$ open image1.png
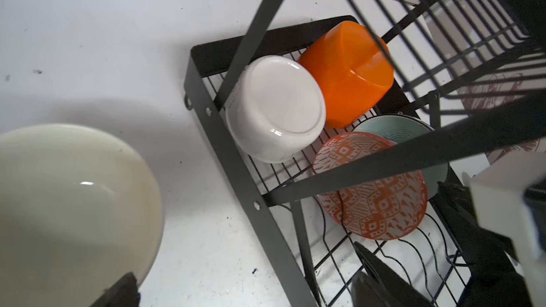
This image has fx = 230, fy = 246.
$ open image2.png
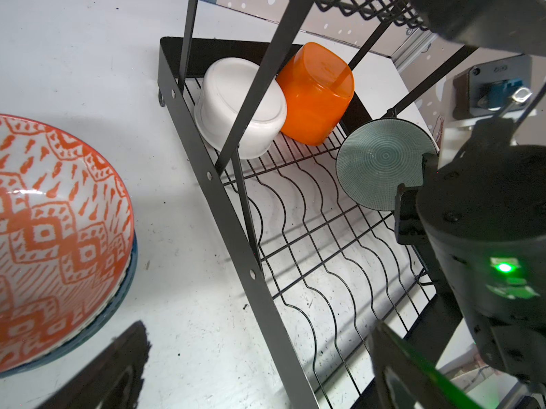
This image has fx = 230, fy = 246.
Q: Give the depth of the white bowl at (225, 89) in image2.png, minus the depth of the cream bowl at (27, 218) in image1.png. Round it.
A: 9 centimeters
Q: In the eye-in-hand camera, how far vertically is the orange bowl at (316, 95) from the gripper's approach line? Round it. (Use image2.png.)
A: 7 centimeters up
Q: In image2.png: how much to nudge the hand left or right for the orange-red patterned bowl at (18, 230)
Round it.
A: 15 centimeters to the left
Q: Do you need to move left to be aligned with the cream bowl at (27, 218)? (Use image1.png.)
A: yes
